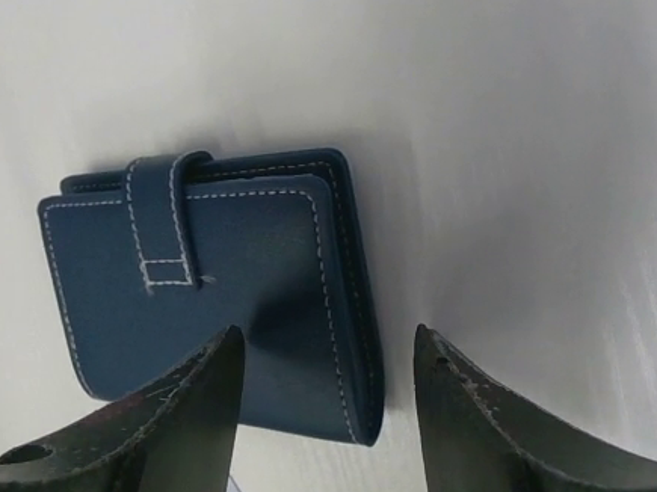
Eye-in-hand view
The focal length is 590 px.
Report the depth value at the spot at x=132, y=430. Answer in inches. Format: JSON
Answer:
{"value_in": 3.3}
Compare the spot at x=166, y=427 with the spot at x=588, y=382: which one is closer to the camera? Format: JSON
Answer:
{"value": "spot at x=166, y=427"}
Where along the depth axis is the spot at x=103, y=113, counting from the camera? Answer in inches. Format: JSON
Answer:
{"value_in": 7.4}
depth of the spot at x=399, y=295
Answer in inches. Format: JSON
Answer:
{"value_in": 6.0}
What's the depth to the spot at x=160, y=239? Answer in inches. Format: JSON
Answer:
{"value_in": 6.2}
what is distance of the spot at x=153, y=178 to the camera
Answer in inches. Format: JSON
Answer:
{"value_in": 6.1}
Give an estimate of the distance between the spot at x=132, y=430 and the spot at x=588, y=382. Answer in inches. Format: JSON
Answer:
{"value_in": 4.0}
